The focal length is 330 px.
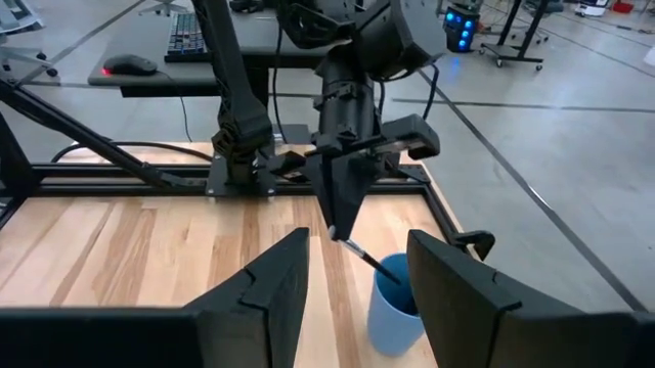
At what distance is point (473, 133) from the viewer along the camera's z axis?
9.260ft

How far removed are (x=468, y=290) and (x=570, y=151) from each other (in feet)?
11.068

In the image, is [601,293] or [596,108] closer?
[601,293]

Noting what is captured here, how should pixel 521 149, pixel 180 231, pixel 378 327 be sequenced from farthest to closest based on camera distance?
pixel 521 149 > pixel 180 231 > pixel 378 327

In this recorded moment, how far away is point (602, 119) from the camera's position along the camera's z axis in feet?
10.926

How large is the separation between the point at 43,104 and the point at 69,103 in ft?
8.208

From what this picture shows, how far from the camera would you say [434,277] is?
0.084 metres

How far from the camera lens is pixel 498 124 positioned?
3.006 metres

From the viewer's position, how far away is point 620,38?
209.43 inches

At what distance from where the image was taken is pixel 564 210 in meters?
2.160

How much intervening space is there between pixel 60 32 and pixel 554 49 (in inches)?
254.46

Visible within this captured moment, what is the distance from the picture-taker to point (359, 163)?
0.311m

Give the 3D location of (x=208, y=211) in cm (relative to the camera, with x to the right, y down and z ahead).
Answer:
(-21.4, 4.5, 59.2)

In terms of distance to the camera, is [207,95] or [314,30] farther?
[207,95]

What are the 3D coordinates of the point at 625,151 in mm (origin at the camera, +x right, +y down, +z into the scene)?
(2586, -297, 2872)

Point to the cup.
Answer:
(394, 301)

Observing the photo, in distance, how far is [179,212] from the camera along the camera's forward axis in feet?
1.910

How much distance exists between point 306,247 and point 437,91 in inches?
143.60
